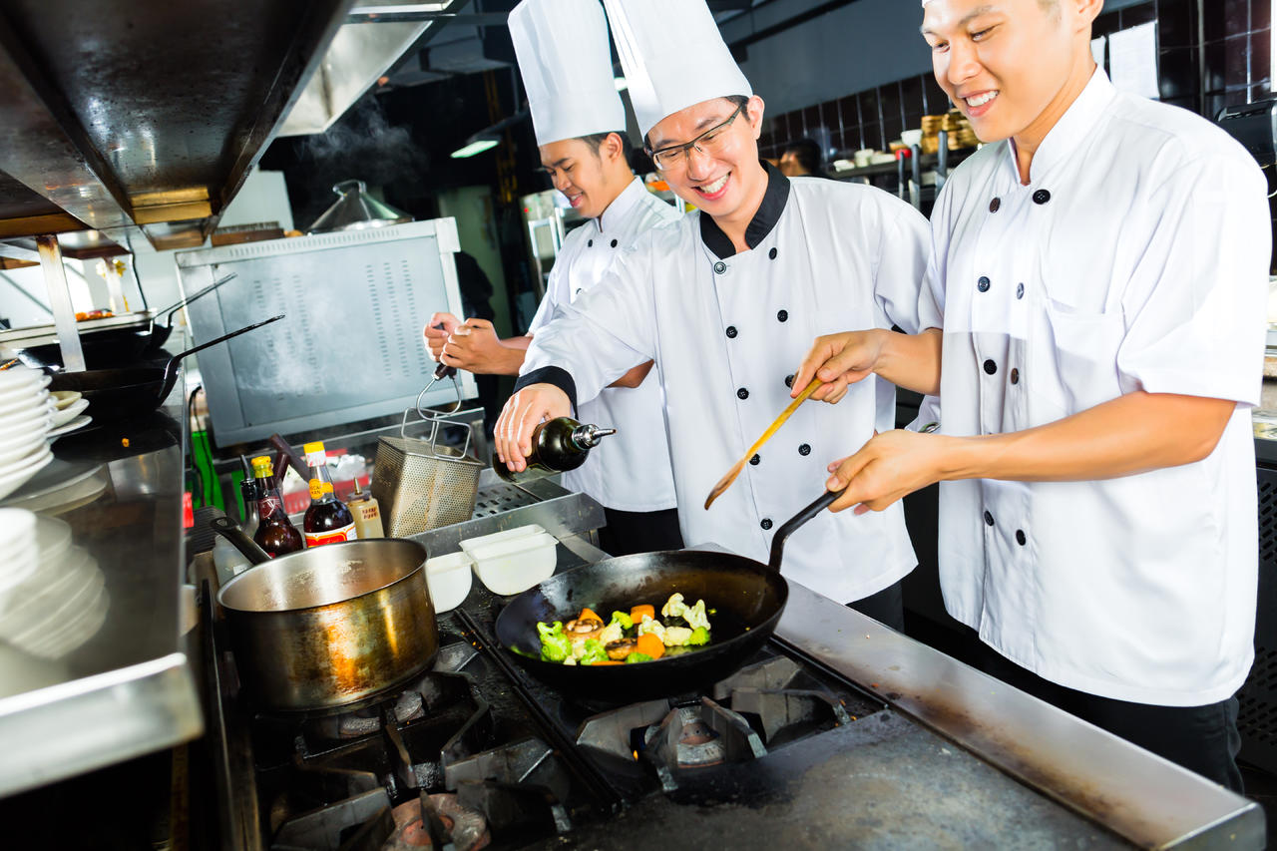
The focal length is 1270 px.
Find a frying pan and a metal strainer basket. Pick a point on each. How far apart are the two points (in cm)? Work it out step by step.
Frying pan: pixel (655, 583), depth ≈ 149.9 cm
Metal strainer basket: pixel (427, 473), depth ≈ 194.3 cm
Offset across the image ≈ 36.2 cm
Depth offset = 194.3 − 149.9 = 44.4 cm
Total distance = √(offset across the image² + depth offset²) = √(36.2² + 44.4²) = 57.3 cm
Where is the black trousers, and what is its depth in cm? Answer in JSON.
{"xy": [1143, 722], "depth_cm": 153.1}
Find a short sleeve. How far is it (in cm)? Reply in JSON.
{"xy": [1202, 285], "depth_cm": 136.4}
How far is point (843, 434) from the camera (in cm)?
194.9
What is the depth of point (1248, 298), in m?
1.377
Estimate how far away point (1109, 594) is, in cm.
152.0
